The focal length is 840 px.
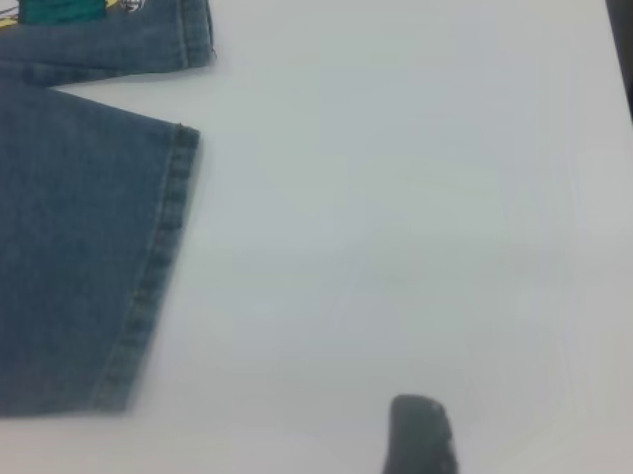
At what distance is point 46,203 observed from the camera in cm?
48.3

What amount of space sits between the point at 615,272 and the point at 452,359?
109 mm

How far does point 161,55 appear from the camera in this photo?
54.7cm

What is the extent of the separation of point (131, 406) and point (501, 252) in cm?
21.6

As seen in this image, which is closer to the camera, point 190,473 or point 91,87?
point 190,473

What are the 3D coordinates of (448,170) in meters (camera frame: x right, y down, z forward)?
(0.079, -0.040, 0.502)

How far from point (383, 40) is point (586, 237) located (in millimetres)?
187

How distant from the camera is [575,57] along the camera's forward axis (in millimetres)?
556

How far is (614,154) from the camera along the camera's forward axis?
514 mm

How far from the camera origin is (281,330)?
0.441 metres

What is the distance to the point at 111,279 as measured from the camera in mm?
458

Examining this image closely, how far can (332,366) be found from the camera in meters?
0.431

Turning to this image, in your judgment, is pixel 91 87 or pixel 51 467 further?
pixel 91 87

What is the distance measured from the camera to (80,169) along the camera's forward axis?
497 millimetres

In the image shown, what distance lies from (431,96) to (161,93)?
17.1 centimetres

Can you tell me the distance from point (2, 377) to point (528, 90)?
35.5 cm

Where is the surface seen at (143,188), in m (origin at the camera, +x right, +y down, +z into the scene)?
(-0.101, -0.028, 0.490)

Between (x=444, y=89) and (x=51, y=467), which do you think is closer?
(x=51, y=467)

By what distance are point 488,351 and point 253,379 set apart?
123mm

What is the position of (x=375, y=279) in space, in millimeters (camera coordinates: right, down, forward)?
(32, 23, 459)

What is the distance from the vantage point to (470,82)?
541mm
